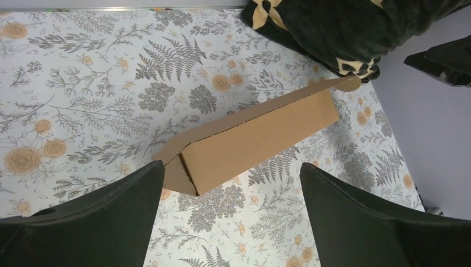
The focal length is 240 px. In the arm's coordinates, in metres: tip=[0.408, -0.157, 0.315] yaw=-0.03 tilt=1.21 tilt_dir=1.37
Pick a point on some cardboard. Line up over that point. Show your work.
Cardboard: at (210, 153)
Where the gripper would land: (184, 185)
Error right in the picture ≈ 0.023 m
Error up in the picture ≈ 0.035 m
Picture right, in the arm's axes = (cos(yaw), sin(yaw)) = (cos(-0.03), sin(-0.03)) = (1.000, -0.030)
Picture up, in the arm's axes = (-sin(yaw), cos(yaw)) = (0.030, 1.000)
Move = error right * picture right + error up * picture up = 0.023 * (1.000, -0.030) + 0.035 * (0.030, 1.000) = (0.024, 0.034) m
Goal = tip + move = (0.408, -0.157) + (0.024, 0.034) = (0.432, -0.123) m
Distance to move = sqrt(0.024^2 + 0.034^2) = 0.042 m
Lined up already (within 0.02 m)? 0.042 >= 0.02, so no
